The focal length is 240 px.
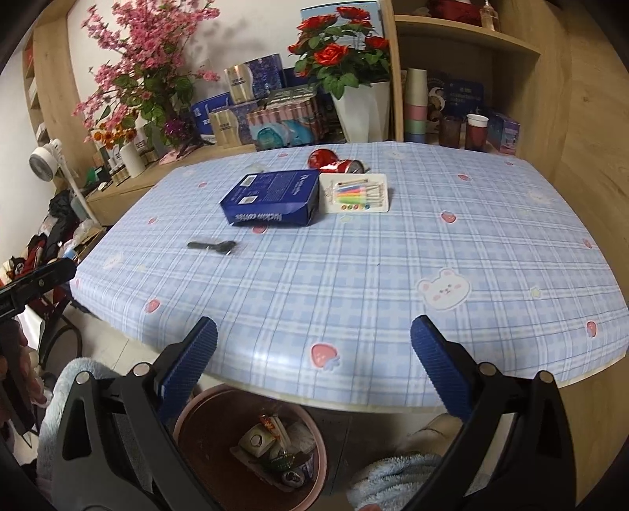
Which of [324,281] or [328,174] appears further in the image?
[328,174]

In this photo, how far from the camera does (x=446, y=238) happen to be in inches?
11.84

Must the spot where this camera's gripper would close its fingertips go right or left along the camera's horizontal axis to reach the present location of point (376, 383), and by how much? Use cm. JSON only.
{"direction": "right", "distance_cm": 5.4}

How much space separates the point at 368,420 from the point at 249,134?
40.22 inches

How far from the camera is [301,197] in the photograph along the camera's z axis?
0.34 meters

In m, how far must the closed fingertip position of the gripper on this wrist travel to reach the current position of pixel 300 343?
0.11

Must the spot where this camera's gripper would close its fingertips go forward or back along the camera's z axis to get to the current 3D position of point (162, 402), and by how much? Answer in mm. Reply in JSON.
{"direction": "back", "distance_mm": 74}

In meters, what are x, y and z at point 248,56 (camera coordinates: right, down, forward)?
(-0.283, -0.829, 0.748)

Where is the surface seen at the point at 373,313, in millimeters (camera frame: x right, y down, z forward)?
(61, 63, 241)

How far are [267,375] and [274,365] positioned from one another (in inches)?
0.54

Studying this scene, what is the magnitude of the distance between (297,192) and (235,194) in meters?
0.12

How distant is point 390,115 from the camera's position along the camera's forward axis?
592 millimetres

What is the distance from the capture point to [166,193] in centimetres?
58.9

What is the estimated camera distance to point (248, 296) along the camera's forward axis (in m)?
0.28

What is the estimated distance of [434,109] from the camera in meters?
0.62

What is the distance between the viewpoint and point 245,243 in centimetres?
35.6

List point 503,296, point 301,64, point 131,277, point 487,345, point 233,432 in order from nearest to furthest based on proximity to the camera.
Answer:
point 487,345, point 503,296, point 131,277, point 233,432, point 301,64

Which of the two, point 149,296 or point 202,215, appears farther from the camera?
point 202,215

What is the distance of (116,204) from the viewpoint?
40.53 inches

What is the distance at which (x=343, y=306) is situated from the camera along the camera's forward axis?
0.832 ft

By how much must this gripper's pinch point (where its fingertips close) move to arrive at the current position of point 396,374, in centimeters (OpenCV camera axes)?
(7.3, 7.4, 6.2)

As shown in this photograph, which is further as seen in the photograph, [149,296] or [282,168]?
[282,168]

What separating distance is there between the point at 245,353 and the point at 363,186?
0.29 meters

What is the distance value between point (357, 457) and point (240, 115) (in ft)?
3.78

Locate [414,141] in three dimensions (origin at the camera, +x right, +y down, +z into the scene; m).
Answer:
(0.277, -0.309, 0.588)

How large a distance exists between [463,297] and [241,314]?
253 millimetres

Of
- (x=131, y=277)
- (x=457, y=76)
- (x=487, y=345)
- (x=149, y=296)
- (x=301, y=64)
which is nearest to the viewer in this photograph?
(x=487, y=345)
